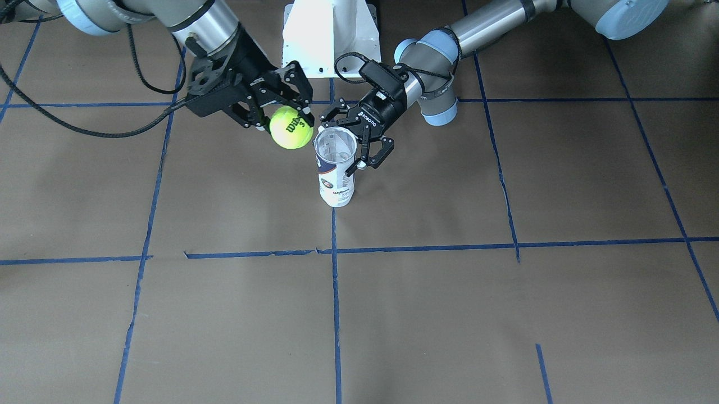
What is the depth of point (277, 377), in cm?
73.1
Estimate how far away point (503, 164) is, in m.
0.946
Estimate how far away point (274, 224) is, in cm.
85.5
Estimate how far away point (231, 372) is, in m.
0.731
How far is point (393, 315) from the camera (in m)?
0.787
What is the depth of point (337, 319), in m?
0.776
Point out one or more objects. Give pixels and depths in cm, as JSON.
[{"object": "clear tennis ball can", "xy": [335, 147], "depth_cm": 77.2}]
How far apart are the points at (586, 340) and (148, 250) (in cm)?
92.0
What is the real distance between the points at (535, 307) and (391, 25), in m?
0.842
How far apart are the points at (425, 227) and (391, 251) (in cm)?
9.8
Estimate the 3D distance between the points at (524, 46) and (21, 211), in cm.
132.4
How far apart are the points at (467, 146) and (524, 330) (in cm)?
44.1
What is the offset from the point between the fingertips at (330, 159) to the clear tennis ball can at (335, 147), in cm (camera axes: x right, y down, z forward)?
0.6, -3.0, 5.2
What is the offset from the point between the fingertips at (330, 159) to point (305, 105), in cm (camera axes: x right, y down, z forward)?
-2.8, -6.8, -12.6
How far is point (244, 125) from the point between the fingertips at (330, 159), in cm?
17.3
